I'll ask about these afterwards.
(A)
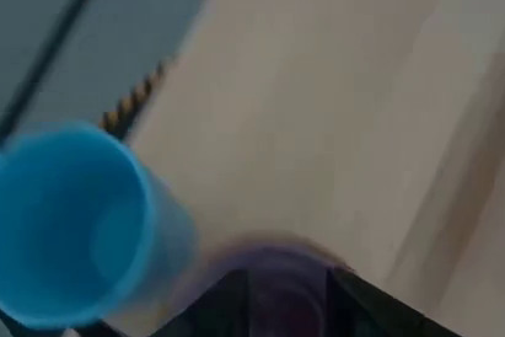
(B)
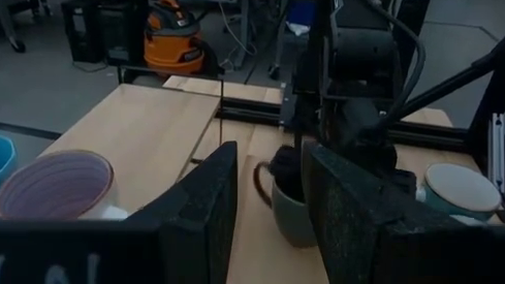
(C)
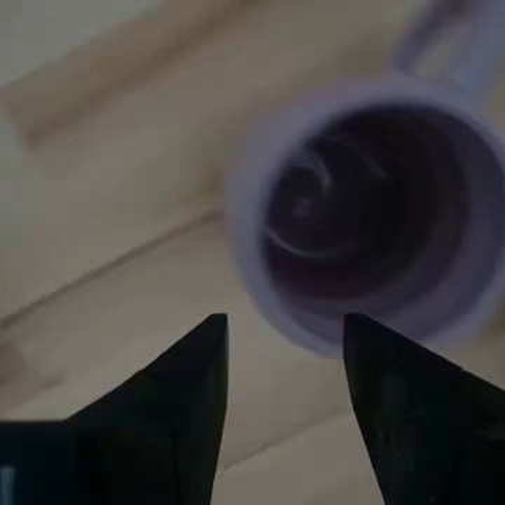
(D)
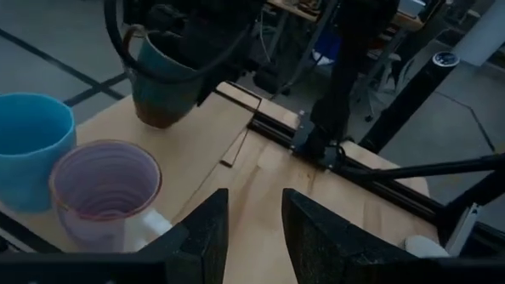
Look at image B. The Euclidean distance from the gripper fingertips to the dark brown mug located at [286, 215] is 38.2 centimetres.
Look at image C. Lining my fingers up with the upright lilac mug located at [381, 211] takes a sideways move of 4.6 centimetres right.
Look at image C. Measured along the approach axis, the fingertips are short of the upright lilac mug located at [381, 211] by 9.3 centimetres.
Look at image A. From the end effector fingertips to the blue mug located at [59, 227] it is 15.3 centimetres.
